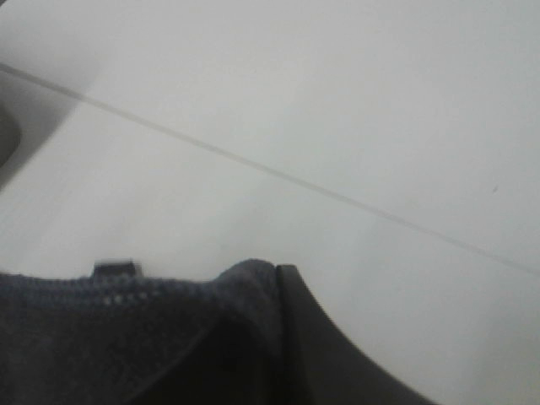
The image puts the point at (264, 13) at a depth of 722 millimetres.
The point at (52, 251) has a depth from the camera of 558 millimetres.
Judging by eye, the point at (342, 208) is 569 millimetres from the camera.
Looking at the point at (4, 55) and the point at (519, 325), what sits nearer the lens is the point at (519, 325).
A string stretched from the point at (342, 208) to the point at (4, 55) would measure 607 millimetres.
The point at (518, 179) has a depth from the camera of 578 millimetres.
